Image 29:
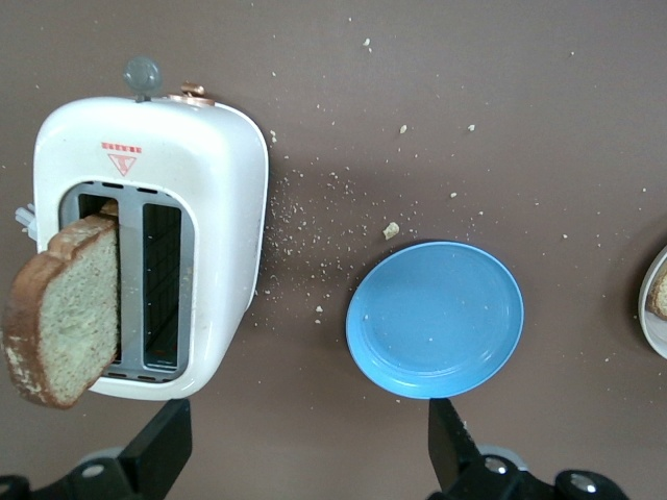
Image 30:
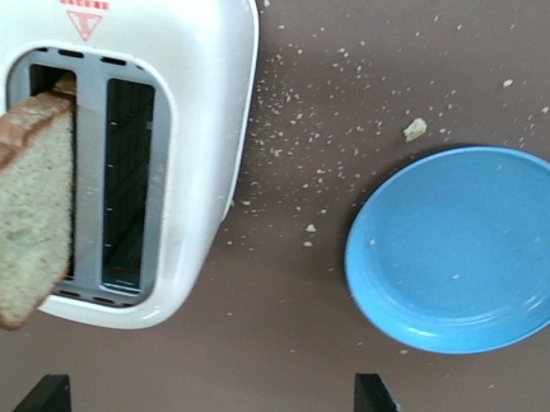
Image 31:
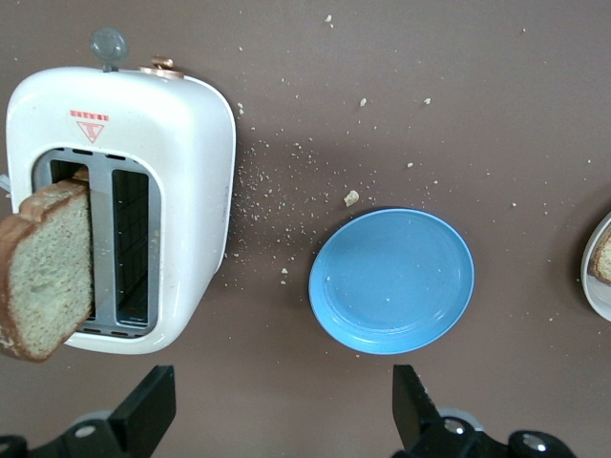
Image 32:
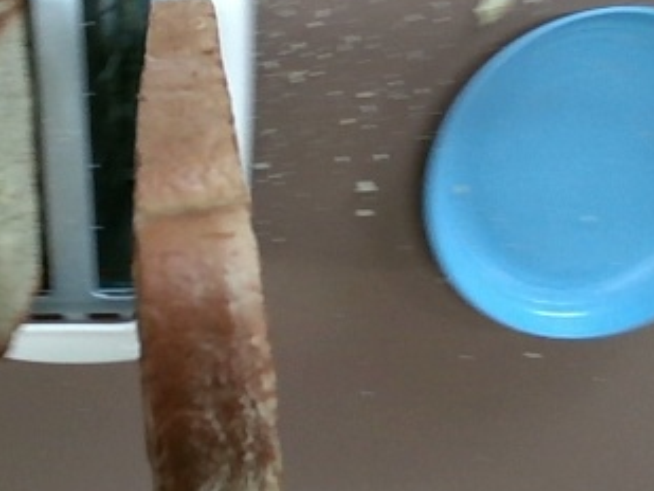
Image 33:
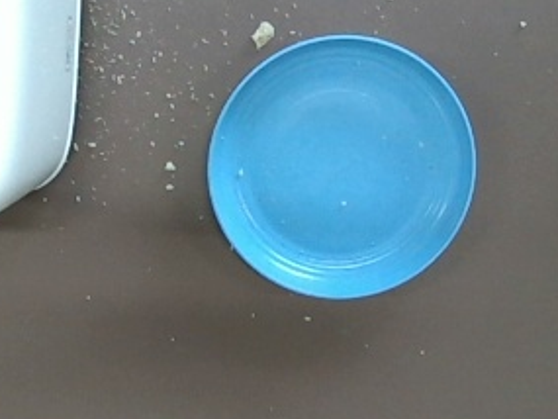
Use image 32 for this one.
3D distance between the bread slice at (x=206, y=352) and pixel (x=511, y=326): 0.410 m
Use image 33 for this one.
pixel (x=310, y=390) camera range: 0.629 m
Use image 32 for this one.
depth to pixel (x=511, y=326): 0.499 m
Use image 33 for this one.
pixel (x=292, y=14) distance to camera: 0.559 m
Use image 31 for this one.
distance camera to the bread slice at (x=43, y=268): 0.229 m
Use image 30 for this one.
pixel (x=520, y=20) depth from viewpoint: 0.364 m
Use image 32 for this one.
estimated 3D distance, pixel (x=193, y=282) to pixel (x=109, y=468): 0.463 m
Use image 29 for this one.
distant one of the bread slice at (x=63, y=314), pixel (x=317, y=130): pixel (x=317, y=130)
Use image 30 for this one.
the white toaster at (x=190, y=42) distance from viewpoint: 0.231 m
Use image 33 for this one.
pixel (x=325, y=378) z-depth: 0.627 m
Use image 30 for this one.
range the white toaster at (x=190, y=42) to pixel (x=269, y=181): 0.208 m
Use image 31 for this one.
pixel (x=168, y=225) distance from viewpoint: 0.264 m
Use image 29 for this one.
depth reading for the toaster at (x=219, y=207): 0.265 m
